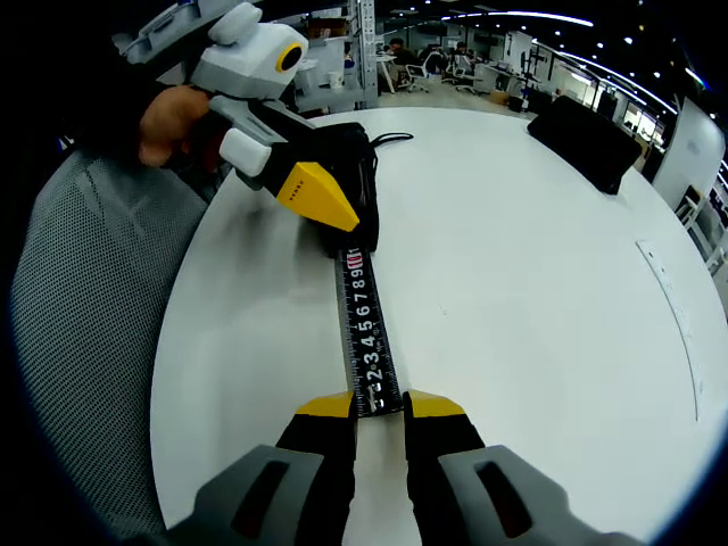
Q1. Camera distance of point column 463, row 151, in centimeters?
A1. Around 28.8 cm

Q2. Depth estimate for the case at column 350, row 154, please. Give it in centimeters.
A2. Around 13.7 cm

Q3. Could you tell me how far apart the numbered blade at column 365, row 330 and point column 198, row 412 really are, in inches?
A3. Around 5.3 in

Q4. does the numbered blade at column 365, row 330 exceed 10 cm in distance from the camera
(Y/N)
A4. Y

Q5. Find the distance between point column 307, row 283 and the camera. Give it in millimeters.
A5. Around 172 mm

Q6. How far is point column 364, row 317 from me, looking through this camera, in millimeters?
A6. Around 139 mm

